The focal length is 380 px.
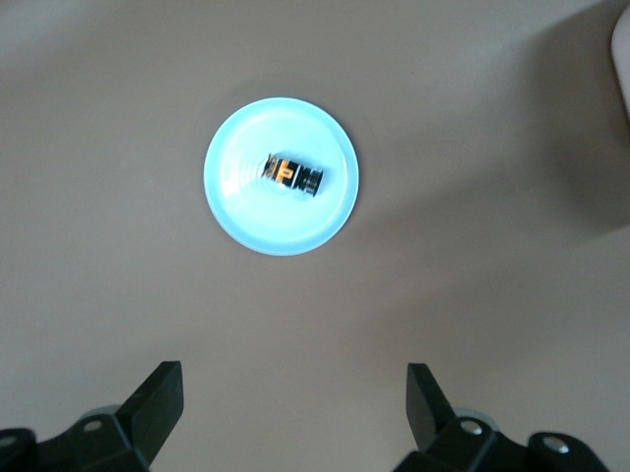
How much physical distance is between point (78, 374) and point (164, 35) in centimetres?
47.0

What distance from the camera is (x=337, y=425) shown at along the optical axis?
0.539 metres

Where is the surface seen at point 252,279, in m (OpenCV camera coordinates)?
(-0.086, 0.052, 0.501)

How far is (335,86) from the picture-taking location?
1.476ft

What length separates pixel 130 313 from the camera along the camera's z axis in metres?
0.516

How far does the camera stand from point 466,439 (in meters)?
0.100

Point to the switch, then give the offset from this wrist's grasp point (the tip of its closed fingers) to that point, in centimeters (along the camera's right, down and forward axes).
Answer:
(292,176), offset (-1.8, -13.5, 26.9)

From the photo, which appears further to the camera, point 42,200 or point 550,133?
point 42,200

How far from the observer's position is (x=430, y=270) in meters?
0.490

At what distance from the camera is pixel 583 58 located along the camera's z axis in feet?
1.423

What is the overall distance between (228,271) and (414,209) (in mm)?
251

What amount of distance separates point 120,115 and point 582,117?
555 mm

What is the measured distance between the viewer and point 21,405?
0.551 metres

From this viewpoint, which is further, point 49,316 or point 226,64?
point 49,316

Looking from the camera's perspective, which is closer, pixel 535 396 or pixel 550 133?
pixel 550 133

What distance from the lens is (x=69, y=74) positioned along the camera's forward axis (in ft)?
1.501

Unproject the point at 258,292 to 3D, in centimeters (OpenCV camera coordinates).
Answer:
(-7.9, 6.9, 50.4)

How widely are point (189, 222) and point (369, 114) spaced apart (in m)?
0.262
